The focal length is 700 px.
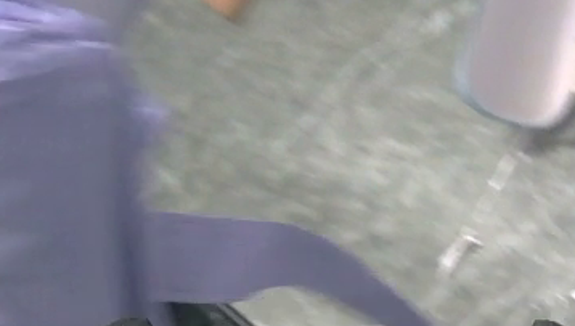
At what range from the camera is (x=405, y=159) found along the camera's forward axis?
484 millimetres

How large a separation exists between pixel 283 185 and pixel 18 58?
41.6 centimetres

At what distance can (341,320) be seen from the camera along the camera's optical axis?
1.529 feet

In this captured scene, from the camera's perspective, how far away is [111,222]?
6.40 inches

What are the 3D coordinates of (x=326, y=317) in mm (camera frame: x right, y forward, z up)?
(28, 475, -107)

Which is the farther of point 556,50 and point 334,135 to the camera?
point 334,135

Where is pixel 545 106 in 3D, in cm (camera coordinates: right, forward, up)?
(15.6, 41.3, 3.4)

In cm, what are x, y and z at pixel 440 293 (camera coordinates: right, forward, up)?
(9.6, 42.4, -8.1)

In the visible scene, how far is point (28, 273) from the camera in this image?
6.17 inches

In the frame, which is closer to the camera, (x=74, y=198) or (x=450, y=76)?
(x=74, y=198)

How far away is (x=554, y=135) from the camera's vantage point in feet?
1.362

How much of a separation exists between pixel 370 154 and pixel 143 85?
0.318 metres

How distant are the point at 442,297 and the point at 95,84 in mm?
318

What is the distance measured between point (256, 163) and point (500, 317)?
0.260 m

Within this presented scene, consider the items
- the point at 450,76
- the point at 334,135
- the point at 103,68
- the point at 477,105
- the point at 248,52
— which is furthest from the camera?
the point at 248,52

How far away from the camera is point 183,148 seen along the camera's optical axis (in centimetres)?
65.7

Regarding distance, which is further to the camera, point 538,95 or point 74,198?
point 538,95

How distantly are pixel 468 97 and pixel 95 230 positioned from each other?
292 mm

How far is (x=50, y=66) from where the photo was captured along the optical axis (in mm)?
144

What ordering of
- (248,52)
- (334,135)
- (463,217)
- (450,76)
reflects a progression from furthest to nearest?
(248,52), (334,135), (450,76), (463,217)

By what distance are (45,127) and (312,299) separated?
14.31 inches

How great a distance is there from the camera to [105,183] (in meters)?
0.159

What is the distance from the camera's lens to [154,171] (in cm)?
67.1
